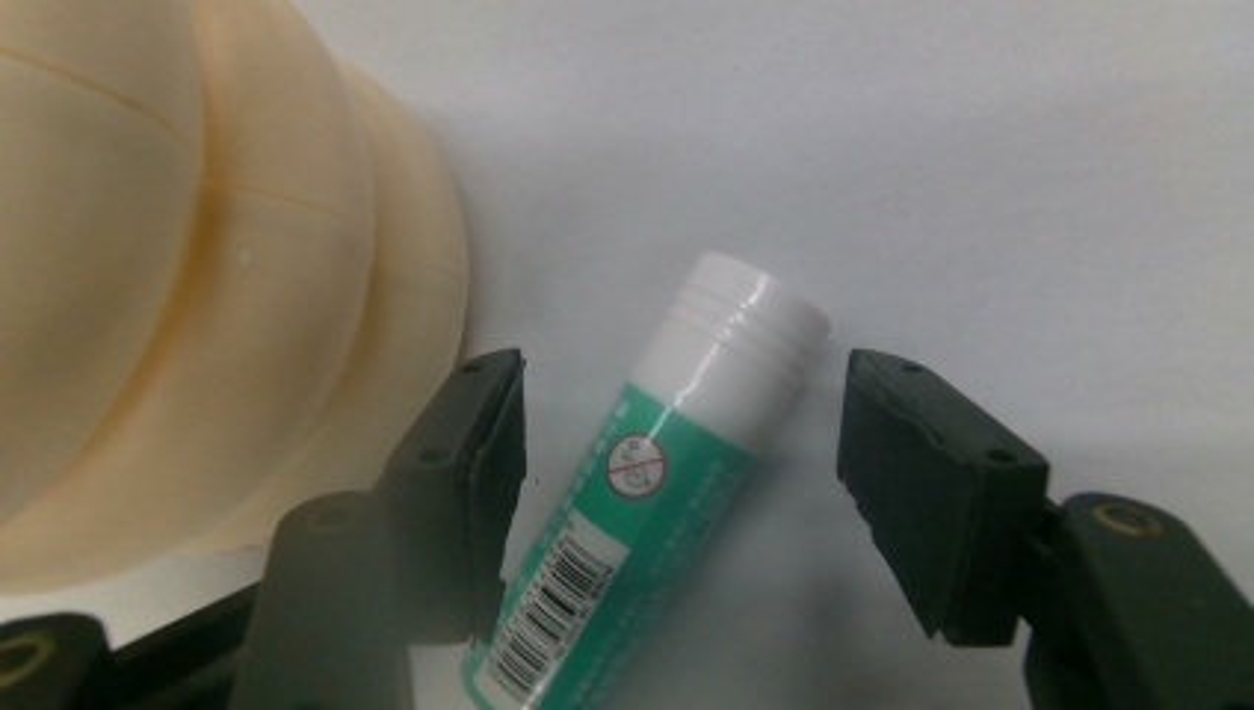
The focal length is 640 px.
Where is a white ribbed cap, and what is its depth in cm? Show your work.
Location: (726, 362)
Edge pixels: (691, 419), (775, 280)
Span in the image = sqrt((775 - 691)^2 + (419 - 280)^2) = 162 px
Physical span ≈ 2.5 cm
Distance from the camera = focal length * physical span / span in the image = 640 * 2.5 / 162 = 9.9 cm
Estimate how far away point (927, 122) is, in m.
0.119
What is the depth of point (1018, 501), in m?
0.065
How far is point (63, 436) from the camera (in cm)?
6.4
